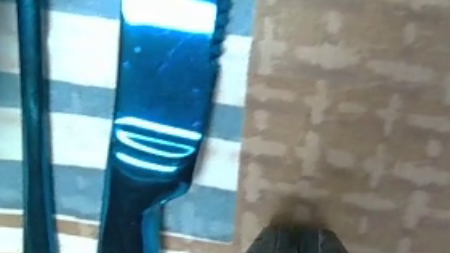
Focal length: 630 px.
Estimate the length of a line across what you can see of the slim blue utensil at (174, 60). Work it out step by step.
True span ≈ 1.9 cm
Endpoints: (121, 54), (216, 65)
Apparent span = √((216 - 121)² + (65 - 54)²) = 96 px
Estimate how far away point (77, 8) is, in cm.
12.2
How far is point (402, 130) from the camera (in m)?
0.130
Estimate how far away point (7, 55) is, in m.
0.128
